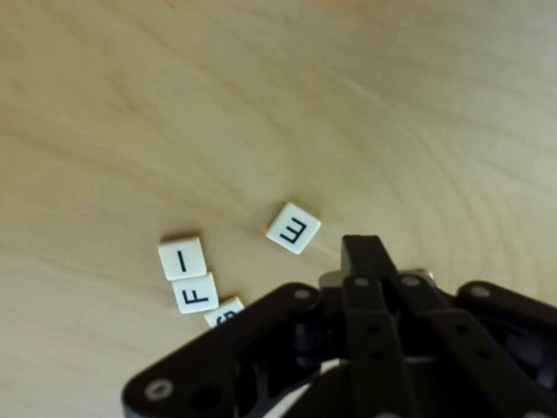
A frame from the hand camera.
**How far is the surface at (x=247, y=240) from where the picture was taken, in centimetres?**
19.6 cm.

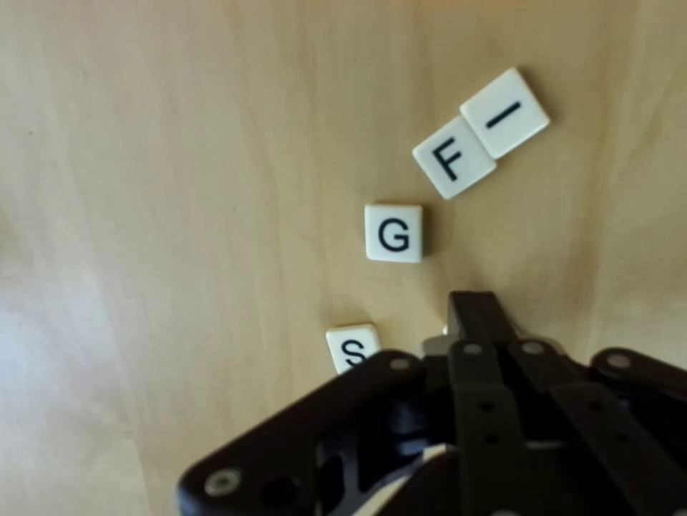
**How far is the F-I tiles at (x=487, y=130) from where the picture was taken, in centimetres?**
14.6 cm.

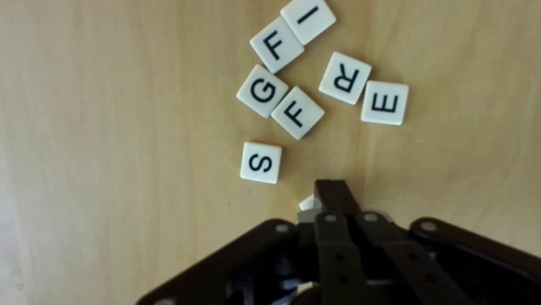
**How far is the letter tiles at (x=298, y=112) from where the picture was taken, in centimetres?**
16.6 cm.

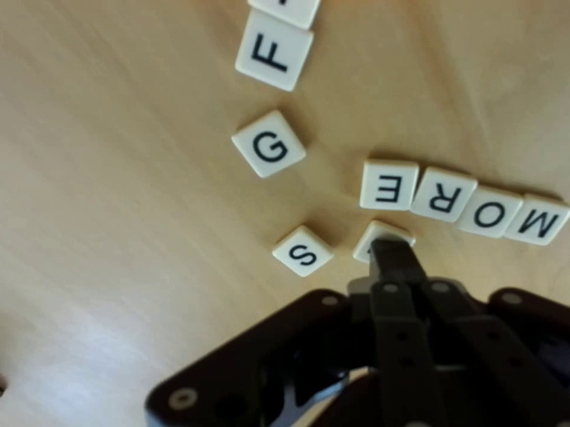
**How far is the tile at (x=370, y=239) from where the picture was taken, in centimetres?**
16.9 cm.

